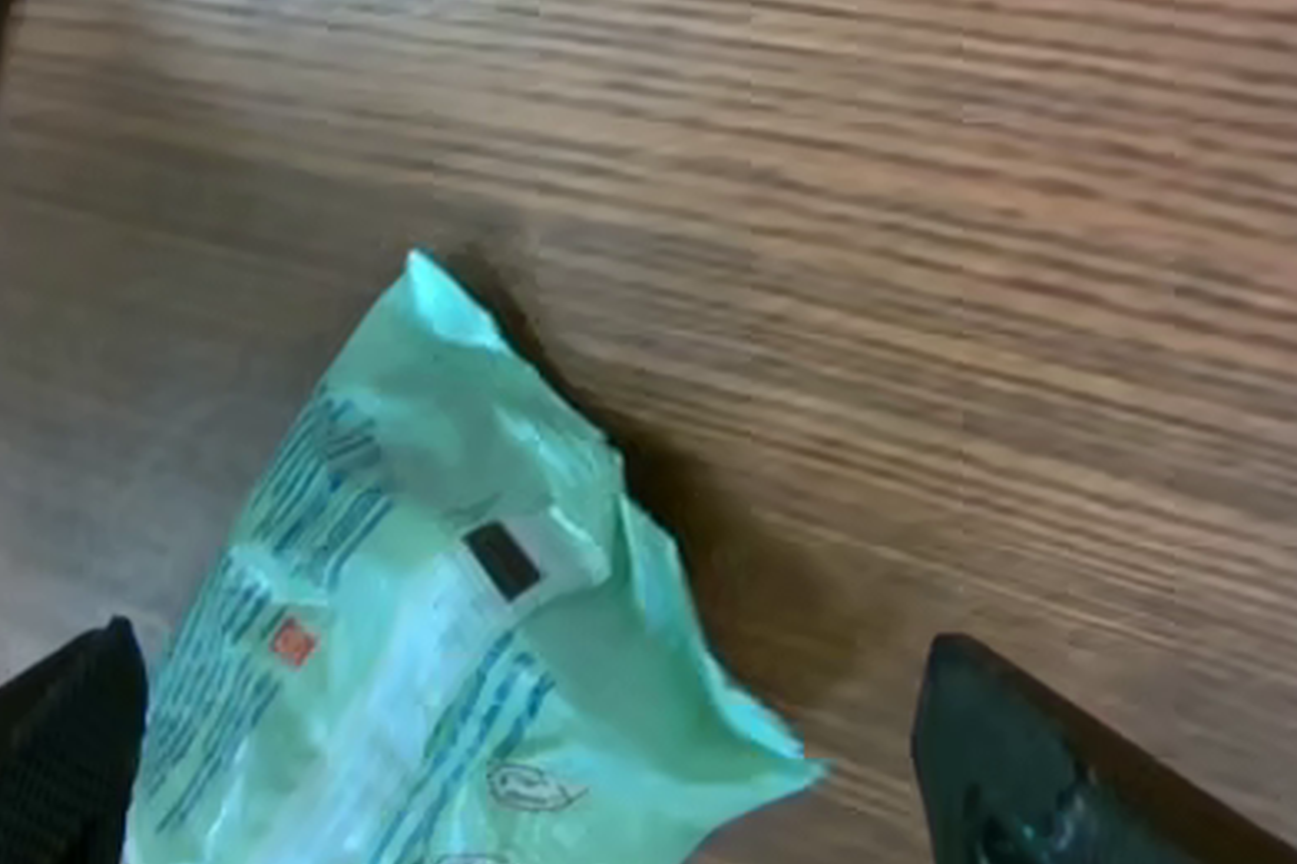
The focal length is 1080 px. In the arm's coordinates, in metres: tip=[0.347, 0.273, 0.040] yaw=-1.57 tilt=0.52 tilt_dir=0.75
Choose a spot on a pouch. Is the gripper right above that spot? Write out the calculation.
Pouch: pixel (445, 660)
Going straight down, the gripper lands at: (634, 574)
Error right in the image ≈ -0.019 m
Error up in the image ≈ -0.010 m
Image right, in the arm's axes = (cos(yaw), sin(yaw)) = (cos(-1.57), sin(-1.57)) = (0.001, -1.000)
Image up, in the arm's axes = (-sin(yaw), cos(yaw)) = (1.000, 0.001)
Move = error right × image right + error up × image up = -0.019 × (0.001, -1.000) + (-0.010) × (1.000, 0.001) = (-0.010, 0.019) m
New position = tip + move = (0.347, 0.273) + (-0.010, 0.019) = (0.337, 0.292) m
Distance to move = √((-0.010)² + 0.019²) = 0.021 m
Lined up (within 0.02 m)? 0.021 ≥ 0.02, so no
